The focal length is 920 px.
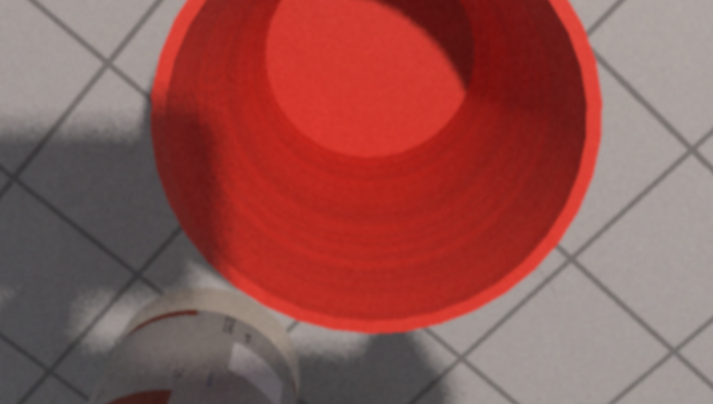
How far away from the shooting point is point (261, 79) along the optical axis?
0.25 meters

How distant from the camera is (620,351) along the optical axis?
11.54 inches

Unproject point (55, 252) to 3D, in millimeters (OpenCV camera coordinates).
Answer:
(-93, 16, 281)

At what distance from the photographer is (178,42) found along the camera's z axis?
180mm

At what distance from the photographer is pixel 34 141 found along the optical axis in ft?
0.88

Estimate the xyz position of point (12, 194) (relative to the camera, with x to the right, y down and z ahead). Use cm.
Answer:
(-10.4, -0.2, 27.4)

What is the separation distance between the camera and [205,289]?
0.28 meters

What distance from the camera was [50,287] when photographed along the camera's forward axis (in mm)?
285

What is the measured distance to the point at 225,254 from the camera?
0.20 m

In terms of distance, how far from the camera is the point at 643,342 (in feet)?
0.96

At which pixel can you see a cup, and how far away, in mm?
[375, 116], 261 mm
